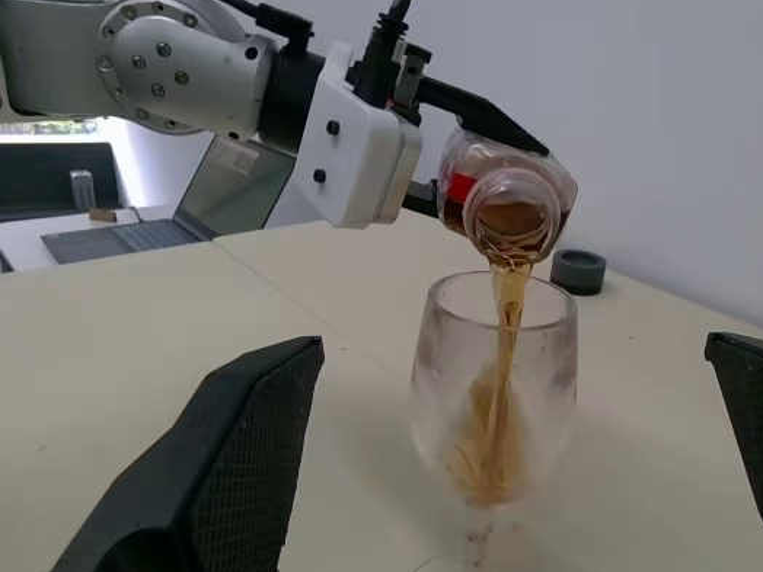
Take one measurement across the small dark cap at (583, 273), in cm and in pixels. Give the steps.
Actual size ≈ 6.0 cm
Opposite edges: (550, 268), (603, 276)
Size in pixels = √((603 − 550)² + (276 − 268)²) = 54 px
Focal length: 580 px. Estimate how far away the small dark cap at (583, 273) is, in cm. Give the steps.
Depth = focal length × actual size / size in pixels = 580 × 6.0 / 54 = 64.4 cm
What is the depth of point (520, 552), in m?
0.313
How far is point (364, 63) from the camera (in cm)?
21.4
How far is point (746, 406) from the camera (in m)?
0.091
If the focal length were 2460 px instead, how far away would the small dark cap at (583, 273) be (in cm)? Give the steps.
Depth = focal length × actual size / size in pixels = 2460 × 6.0 / 54 = 273.3 cm
